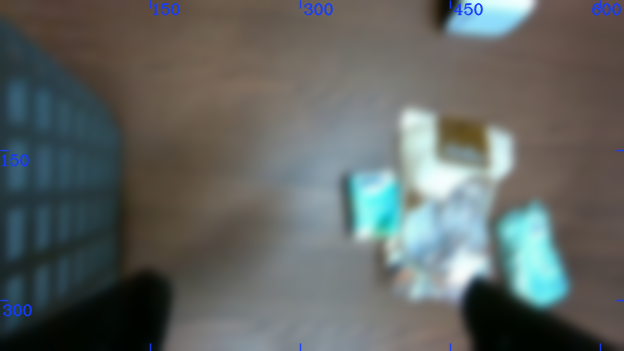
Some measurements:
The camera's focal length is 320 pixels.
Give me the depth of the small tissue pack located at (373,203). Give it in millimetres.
361
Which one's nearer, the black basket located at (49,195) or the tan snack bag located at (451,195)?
black basket
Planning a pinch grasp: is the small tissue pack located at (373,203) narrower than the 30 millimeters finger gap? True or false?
false
